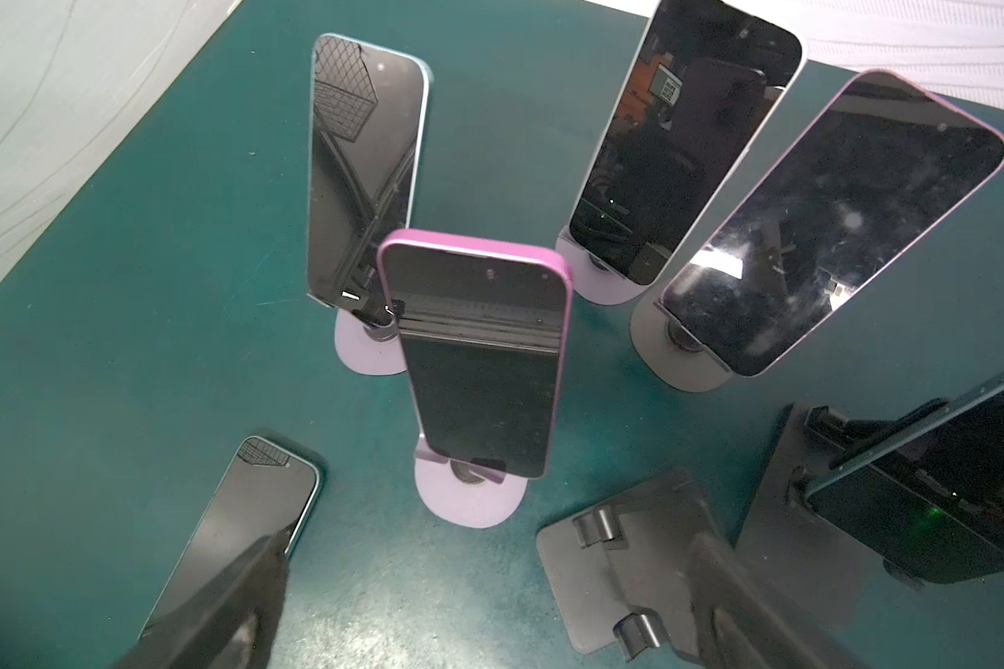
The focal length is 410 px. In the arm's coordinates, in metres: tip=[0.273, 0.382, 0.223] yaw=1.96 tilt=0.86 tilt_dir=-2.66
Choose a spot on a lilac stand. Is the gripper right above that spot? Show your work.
Lilac stand: at (472, 506)
Spot straight below the gripper: (517, 521)
Offset right in the image ≈ -0.031 m
Offset up in the image ≈ 0.008 m
Image right, in the arm's axes = (cos(yaw), sin(yaw)) = (cos(1.96), sin(1.96)) = (-0.379, 0.925)
Image up, in the arm's axes = (-sin(yaw), cos(yaw)) = (-0.925, -0.379)
Move = offset right × image right + offset up × image up = -0.031 × (-0.379, 0.925) + 0.008 × (-0.925, -0.379) = (0.004, -0.032) m
Target = tip + move = (0.273, 0.382) + (0.004, -0.032) = (0.277, 0.350) m
Distance to move = √(0.004² + (-0.032)²) = 0.032 m
Lined up (within 0.02 m)? 0.032 ≥ 0.02, so no
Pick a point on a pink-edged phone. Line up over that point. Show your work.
Pink-edged phone: at (480, 297)
Spot straight below the gripper: (517, 521)
Offset right in the image ≈ -0.003 m
Offset up in the image ≈ 0.074 m
Image right, in the arm's axes = (cos(yaw), sin(yaw)) = (cos(1.96), sin(1.96)) = (-0.379, 0.925)
Image up, in the arm's axes = (-sin(yaw), cos(yaw)) = (-0.925, -0.379)
Move = offset right × image right + offset up × image up = -0.003 × (-0.379, 0.925) + 0.074 × (-0.925, -0.379) = (-0.067, -0.031) m
Target = tip + move = (0.273, 0.382) + (-0.067, -0.031) = (0.206, 0.351) m
Distance to move = √((-0.067)² + (-0.031)²) = 0.074 m
Lined up already (within 0.02 m)? 0.074 ≥ 0.02, so no
